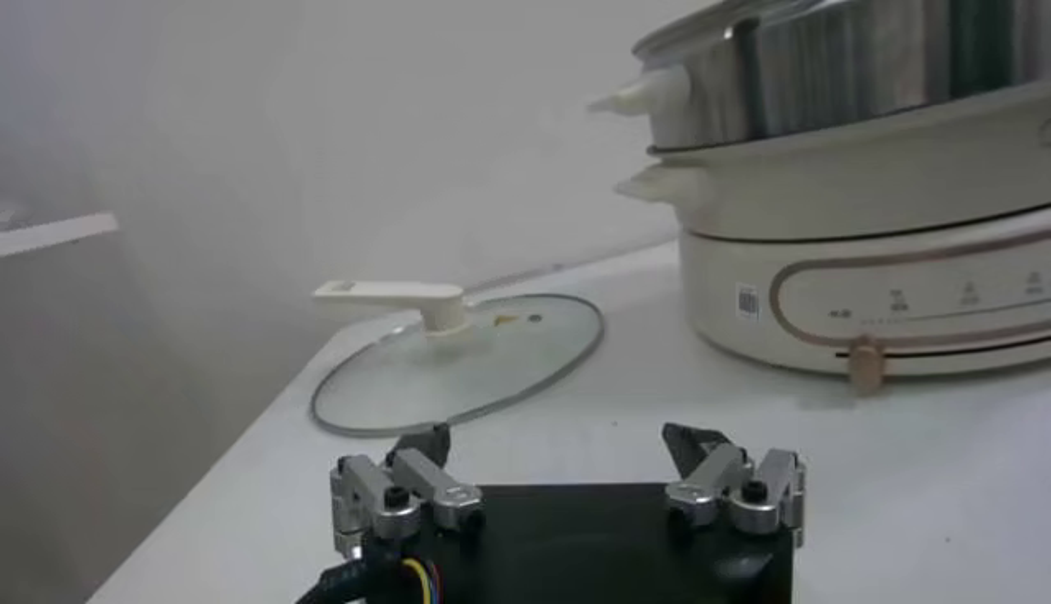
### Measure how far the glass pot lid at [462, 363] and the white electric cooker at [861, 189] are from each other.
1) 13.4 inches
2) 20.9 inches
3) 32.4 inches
1)

